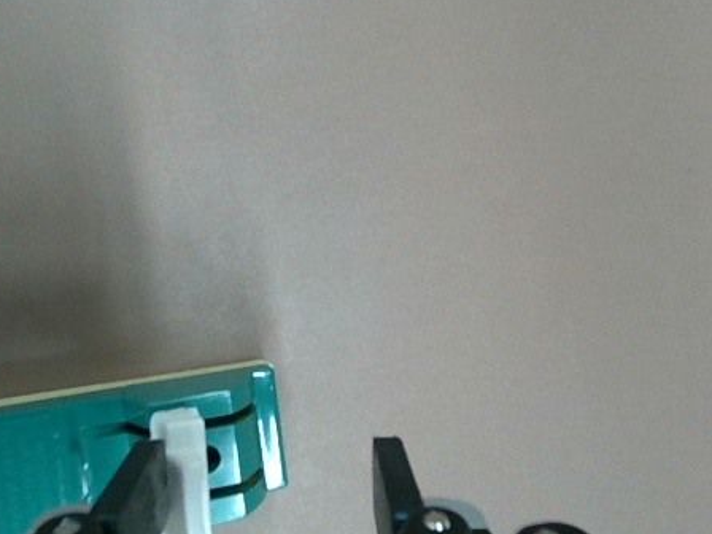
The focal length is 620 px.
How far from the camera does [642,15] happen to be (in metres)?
0.31

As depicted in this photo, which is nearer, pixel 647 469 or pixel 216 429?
pixel 216 429

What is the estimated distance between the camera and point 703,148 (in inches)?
12.45

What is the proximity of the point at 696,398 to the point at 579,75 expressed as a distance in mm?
166

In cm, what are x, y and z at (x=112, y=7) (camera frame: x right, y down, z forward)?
(-9.2, -9.8, 22.3)

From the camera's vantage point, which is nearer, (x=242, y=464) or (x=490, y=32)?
(x=242, y=464)

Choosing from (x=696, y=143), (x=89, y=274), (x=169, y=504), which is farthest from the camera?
(x=696, y=143)

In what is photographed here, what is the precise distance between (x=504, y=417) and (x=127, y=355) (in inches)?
6.37

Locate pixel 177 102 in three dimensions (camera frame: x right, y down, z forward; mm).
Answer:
(-69, -63, 230)

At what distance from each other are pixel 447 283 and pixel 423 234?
24mm

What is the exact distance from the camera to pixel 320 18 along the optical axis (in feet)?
0.82

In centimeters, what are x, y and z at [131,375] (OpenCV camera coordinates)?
(-8.3, 4.0, 22.2)

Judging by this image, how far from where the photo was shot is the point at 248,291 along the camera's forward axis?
238 mm

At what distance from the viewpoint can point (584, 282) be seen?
0.29 meters

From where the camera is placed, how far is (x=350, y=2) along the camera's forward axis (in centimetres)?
25.5

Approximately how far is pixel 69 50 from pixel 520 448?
0.809ft

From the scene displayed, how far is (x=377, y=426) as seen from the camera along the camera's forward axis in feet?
0.84

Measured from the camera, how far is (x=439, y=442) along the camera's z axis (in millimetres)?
264

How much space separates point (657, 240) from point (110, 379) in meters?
0.26

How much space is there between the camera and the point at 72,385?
0.21 meters

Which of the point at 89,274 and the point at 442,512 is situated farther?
the point at 89,274

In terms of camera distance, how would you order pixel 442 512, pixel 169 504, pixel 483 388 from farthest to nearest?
pixel 483 388, pixel 169 504, pixel 442 512

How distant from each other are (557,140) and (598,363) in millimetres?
104
